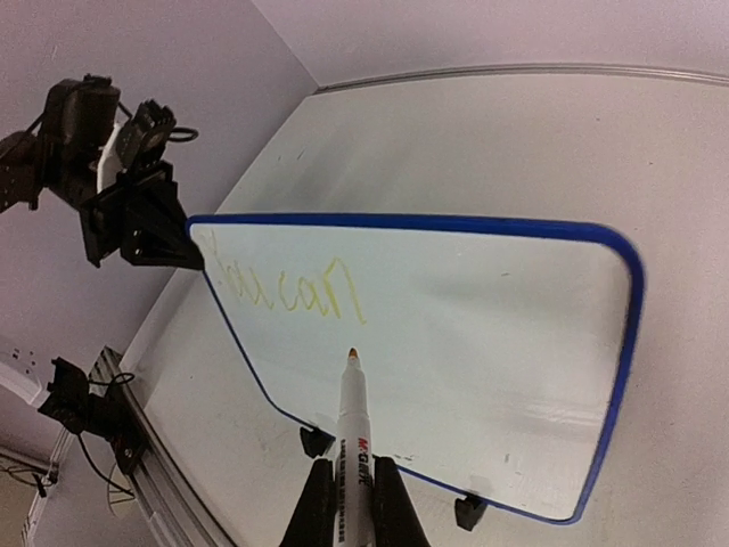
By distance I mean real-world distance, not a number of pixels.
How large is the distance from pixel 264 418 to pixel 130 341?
458 millimetres

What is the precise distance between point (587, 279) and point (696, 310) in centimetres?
21.4

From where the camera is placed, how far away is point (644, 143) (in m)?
0.328

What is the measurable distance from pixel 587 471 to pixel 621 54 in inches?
21.20

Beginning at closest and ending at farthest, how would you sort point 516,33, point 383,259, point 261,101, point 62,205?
point 383,259, point 516,33, point 62,205, point 261,101

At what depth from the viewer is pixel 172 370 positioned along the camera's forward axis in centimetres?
54.8

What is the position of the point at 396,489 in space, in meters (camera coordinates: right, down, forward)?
(0.009, 0.046, 0.076)

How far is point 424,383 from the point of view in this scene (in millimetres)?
212

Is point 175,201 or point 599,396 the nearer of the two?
point 599,396

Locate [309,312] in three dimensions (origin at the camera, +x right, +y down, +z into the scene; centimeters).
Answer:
(-3.0, 2.3, 24.4)

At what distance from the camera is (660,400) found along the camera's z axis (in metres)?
0.217

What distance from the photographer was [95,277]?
623mm

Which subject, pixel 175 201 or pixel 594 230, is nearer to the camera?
pixel 594 230

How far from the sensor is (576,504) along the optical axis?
0.183 m

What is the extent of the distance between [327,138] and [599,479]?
2.091 feet

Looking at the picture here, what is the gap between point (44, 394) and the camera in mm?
401

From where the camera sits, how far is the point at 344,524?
0.248ft

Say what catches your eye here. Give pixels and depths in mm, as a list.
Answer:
- white marker (350, 423): 108 mm
